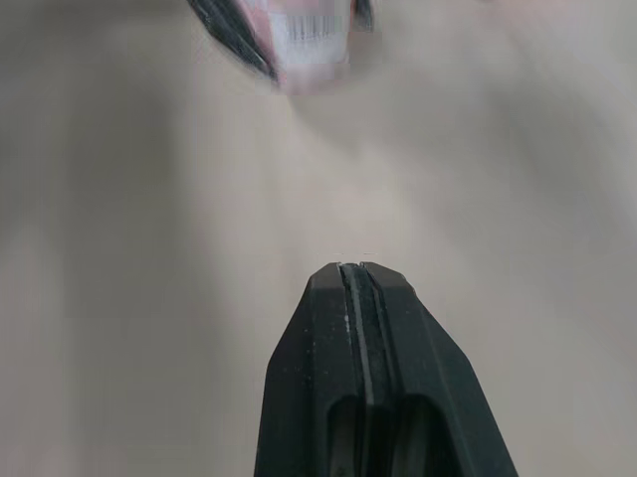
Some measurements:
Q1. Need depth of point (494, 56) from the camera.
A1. From the lens, point (494, 56) is about 254 millimeters away.

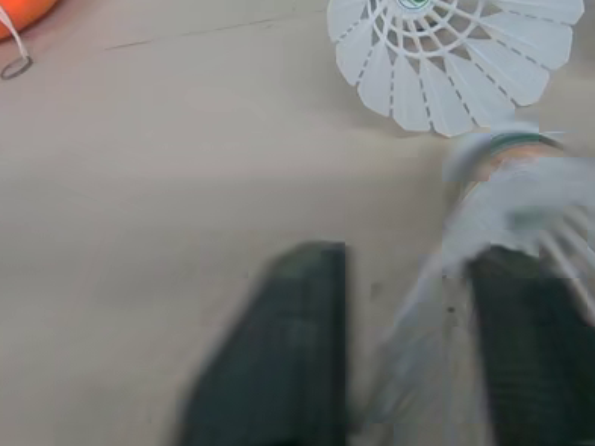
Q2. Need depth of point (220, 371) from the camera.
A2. From the lens, point (220, 371) is about 69 millimeters away.

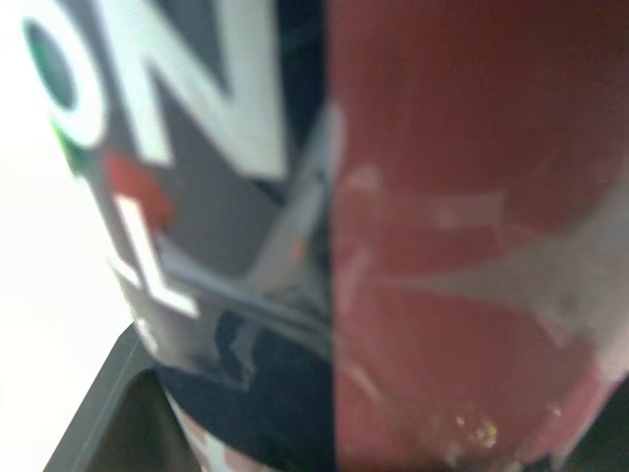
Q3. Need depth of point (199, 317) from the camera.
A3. From the lens, point (199, 317) is about 52 millimeters away.

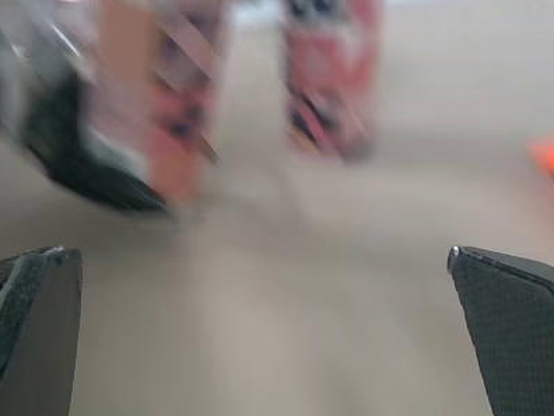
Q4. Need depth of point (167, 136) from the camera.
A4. From the lens, point (167, 136) is about 294 millimeters away.

